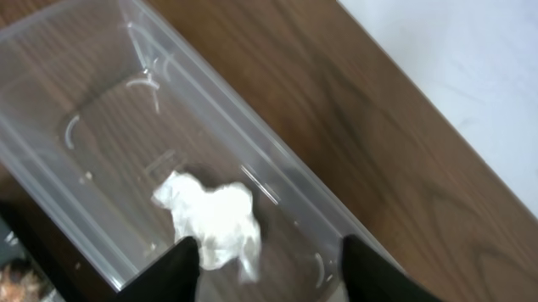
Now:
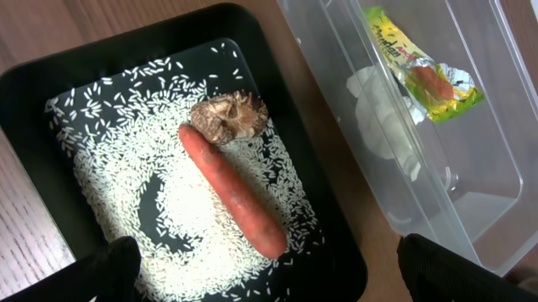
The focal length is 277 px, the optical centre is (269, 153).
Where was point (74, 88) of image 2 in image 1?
out of view
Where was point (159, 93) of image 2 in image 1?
out of view
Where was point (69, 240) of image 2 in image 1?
out of view
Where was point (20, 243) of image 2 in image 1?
out of view
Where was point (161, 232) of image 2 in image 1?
out of view
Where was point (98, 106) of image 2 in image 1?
out of view
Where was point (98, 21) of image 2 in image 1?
out of view
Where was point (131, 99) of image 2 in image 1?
out of view
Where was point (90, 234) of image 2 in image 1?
out of view
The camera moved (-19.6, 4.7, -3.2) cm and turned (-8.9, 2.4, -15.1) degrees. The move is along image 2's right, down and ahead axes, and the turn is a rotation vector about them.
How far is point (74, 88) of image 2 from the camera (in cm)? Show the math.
Same point in image 1: out of view, so can't triangulate
Depth by eye ≈ 21.3 cm
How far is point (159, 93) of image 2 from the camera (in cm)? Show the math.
Same point in image 1: out of view, so can't triangulate
Depth by eye ≈ 23.1 cm
